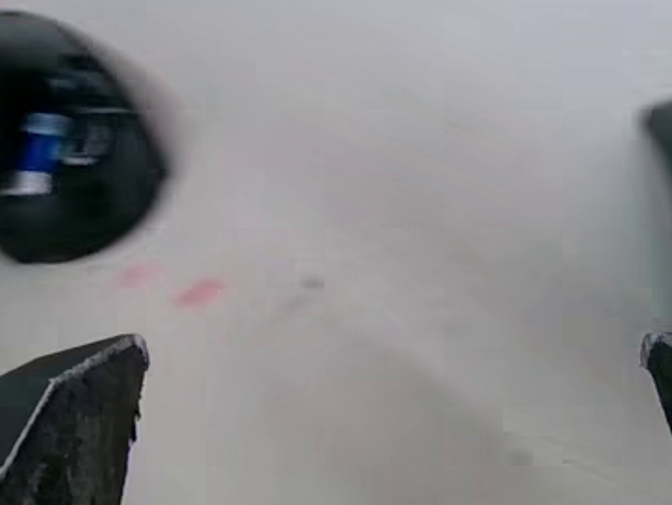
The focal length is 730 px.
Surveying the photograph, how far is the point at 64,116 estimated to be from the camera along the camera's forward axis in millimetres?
198

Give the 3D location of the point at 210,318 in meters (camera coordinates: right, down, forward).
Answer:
(-0.032, 0.017, 0.183)

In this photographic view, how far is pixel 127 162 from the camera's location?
199mm

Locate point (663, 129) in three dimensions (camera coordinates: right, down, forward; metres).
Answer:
(0.089, -0.033, 0.203)

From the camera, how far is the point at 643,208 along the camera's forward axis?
19.6 cm

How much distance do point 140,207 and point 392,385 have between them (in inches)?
3.45

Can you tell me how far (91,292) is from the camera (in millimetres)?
191

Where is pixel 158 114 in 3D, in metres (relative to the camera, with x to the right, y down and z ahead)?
(-0.056, -0.043, 0.231)

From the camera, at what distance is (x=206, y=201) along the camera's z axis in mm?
209

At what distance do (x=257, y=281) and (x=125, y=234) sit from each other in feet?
0.135

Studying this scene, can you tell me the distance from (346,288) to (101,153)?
0.075m

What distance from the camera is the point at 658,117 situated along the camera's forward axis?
0.209 metres

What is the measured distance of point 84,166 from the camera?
19.4cm

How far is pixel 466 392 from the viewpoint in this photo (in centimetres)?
16.3

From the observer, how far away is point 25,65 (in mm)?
204
